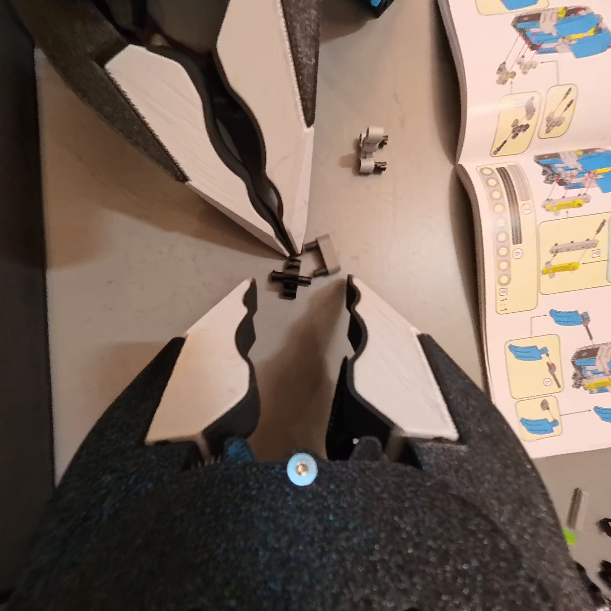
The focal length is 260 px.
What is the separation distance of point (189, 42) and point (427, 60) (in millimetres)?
146

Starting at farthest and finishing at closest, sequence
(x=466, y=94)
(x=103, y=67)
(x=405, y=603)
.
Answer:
(x=466, y=94)
(x=103, y=67)
(x=405, y=603)

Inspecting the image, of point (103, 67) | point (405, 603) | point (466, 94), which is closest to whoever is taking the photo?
point (405, 603)

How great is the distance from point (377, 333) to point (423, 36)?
0.198 metres

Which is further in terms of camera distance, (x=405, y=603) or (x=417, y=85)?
(x=417, y=85)

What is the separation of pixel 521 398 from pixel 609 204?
0.402ft

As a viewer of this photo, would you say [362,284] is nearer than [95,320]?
Yes

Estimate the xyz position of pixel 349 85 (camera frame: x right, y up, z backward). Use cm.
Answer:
(2.7, 13.8, -16.1)

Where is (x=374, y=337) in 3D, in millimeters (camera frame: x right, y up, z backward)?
(24, -11, -91)

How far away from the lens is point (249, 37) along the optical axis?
84 mm

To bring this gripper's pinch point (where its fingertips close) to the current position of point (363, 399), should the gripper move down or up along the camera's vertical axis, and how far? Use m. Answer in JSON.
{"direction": "down", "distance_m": 0.041}

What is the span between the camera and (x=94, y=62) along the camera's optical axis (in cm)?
8.5

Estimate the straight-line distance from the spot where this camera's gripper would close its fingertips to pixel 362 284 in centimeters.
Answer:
4.1

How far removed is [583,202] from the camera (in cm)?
14.7

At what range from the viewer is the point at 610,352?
0.157 meters

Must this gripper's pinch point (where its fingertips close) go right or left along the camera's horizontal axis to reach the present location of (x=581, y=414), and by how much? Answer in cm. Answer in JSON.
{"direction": "right", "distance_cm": 17.0}

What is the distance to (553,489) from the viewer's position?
15.9cm

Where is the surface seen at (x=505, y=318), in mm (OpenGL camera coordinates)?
(120, -8, -154)

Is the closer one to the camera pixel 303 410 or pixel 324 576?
pixel 324 576

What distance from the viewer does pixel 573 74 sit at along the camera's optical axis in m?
0.144

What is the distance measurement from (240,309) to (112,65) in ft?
0.302

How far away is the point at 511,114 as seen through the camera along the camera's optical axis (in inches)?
5.80

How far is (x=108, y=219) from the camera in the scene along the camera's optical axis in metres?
0.156

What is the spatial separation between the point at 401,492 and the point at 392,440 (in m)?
0.017

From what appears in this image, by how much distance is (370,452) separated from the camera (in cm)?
5.7

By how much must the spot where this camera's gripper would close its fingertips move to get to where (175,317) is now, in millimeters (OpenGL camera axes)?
(-79, -22, -5)

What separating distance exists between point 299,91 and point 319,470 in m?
0.121
